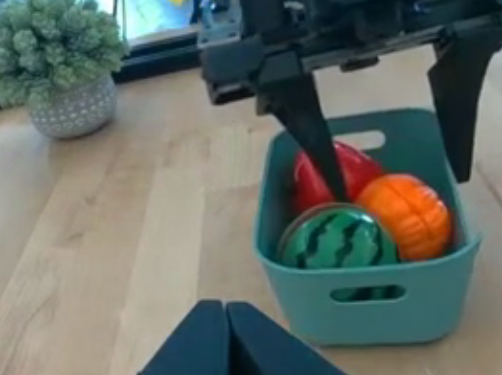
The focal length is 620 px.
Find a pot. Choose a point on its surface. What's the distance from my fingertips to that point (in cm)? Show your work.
Where the fingertips would meet: at (229, 334), depth ≈ 11.0 cm
Pot: at (73, 110), depth ≈ 59.4 cm
Ahead = object depth − fingertip depth = 59.4 − 11.0 = 48.4 cm
Right of the fingertips ≈ -10.4 cm
Down from the fingertips ≈ -13.0 cm
Total distance = √(ahead² + right² + down²) = √(48.4² + (-10.4)² + (-13.0)²) = 51.2 cm
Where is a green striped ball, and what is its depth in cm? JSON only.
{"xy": [330, 240], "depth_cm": 29.7}
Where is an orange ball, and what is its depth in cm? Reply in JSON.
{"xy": [410, 217], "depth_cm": 32.0}
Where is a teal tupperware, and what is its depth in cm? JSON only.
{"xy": [368, 307], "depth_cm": 29.3}
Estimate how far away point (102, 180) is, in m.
0.537
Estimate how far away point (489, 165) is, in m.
0.412
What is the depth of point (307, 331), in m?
0.316
